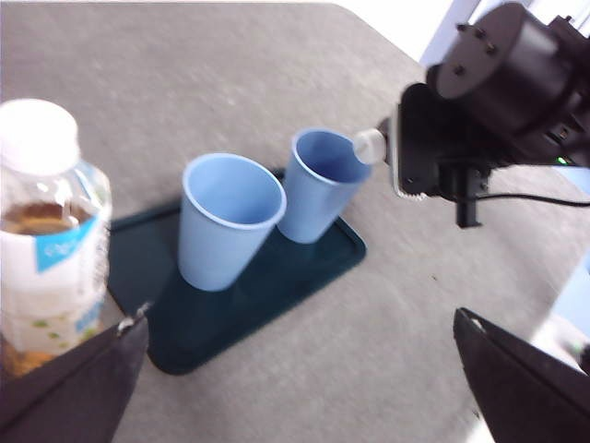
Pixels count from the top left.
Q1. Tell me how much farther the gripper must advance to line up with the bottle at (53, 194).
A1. The bottle at (53, 194): 0.076 m.

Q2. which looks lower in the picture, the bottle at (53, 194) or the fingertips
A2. The fingertips are lower in the picture.

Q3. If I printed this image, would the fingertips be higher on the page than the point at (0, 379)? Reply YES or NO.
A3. YES.

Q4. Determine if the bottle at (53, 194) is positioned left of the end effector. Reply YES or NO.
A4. YES.

